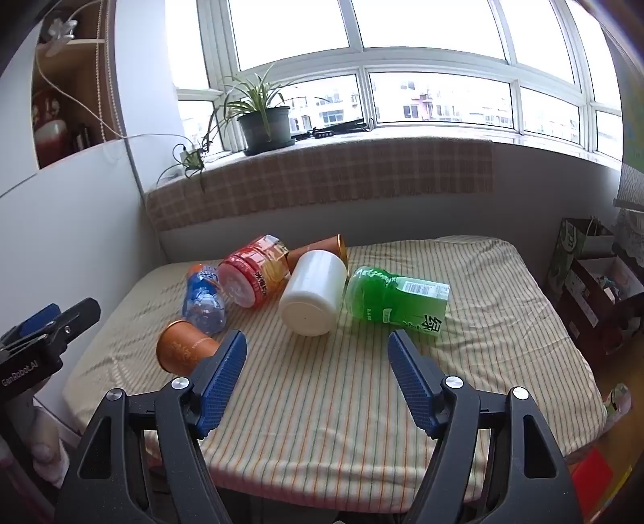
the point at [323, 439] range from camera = 18.8cm.
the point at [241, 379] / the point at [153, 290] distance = 36.6cm.
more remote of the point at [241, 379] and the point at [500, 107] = The point at [500, 107].
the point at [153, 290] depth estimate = 47.4cm.
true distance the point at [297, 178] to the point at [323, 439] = 48.8cm.
